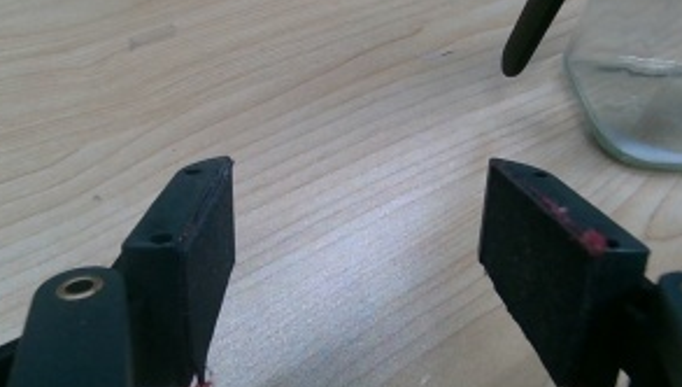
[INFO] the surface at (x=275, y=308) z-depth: 13.8 centimeters.
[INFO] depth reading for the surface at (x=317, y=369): 12.8 centimeters.
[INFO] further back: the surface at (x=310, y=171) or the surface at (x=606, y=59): The surface at (x=606, y=59).
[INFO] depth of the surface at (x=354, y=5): 24.5 centimeters.
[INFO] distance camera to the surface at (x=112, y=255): 14.4 centimeters.
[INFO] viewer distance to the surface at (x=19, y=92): 18.7 centimeters.
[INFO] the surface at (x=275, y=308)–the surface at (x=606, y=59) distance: 18.3 centimeters.
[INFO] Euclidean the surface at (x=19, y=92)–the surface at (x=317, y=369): 15.6 centimeters.
